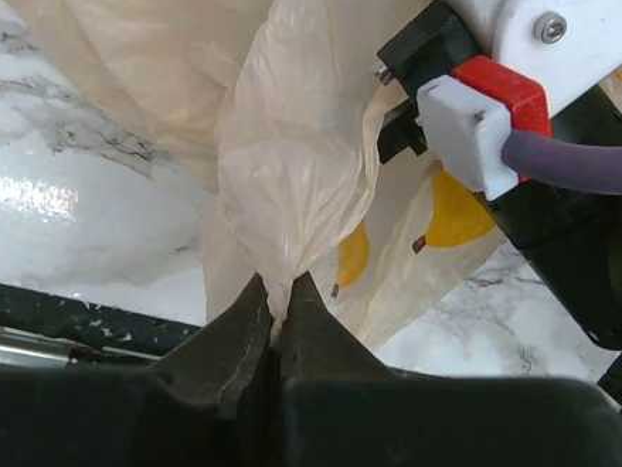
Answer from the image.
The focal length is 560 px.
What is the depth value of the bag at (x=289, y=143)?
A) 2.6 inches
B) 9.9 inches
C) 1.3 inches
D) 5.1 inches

D)

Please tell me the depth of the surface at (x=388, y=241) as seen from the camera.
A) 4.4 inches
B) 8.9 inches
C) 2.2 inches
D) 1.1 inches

B)

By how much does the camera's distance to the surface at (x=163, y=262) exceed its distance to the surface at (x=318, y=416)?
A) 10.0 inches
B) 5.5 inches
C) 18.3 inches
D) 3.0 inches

A)

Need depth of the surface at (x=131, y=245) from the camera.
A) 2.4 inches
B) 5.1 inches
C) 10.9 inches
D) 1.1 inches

C)

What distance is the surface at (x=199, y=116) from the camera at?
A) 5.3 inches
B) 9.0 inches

B)

